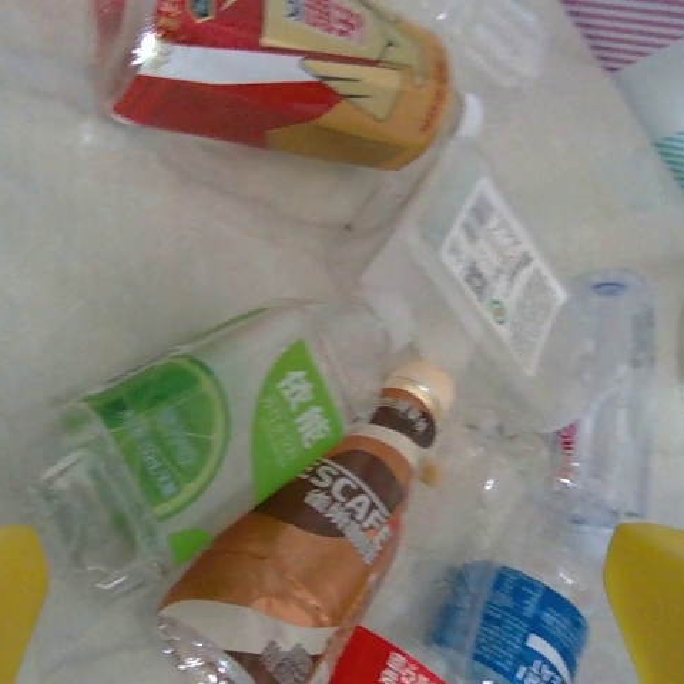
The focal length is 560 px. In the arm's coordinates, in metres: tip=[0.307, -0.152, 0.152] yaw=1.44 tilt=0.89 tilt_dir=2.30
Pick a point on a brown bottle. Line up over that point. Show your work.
Brown bottle: at (265, 612)
Spot straight below the gripper: (145, 512)
Offset right in the image ≈ 0.036 m
Offset up in the image ≈ -0.032 m
Image right, in the arm's axes = (cos(yaw), sin(yaw)) = (cos(1.44), sin(1.44)) = (0.130, 0.991)
Image up, in the arm's axes = (-sin(yaw), cos(yaw)) = (-0.991, 0.130)
Move = offset right × image right + offset up × image up = 0.036 × (0.130, 0.991) + (-0.032) × (-0.991, 0.130) = (0.036, 0.032) m
Target = tip + move = (0.307, -0.152) + (0.036, 0.032) = (0.343, -0.120) m
Length of the move = √(0.036² + 0.032²) = 0.048 m
Lined up before the move (within 0.02 m)? 0.048 ≥ 0.02, so no
